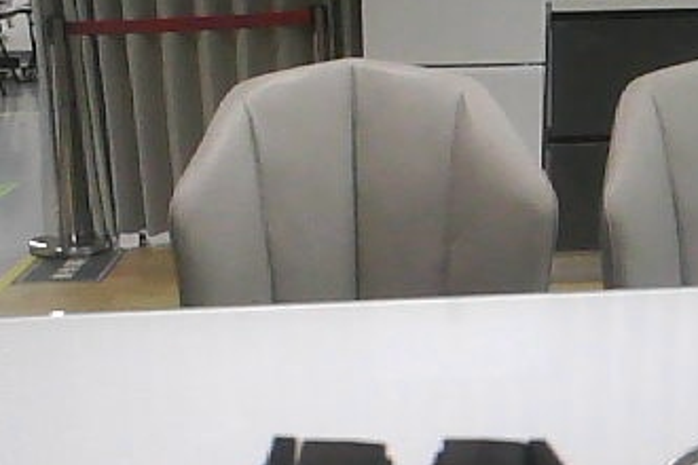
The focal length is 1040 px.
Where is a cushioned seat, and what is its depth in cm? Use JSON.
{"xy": [345, 178], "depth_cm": 128.0}
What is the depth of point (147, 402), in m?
0.711
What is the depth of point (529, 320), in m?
0.861
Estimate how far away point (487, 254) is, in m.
1.238
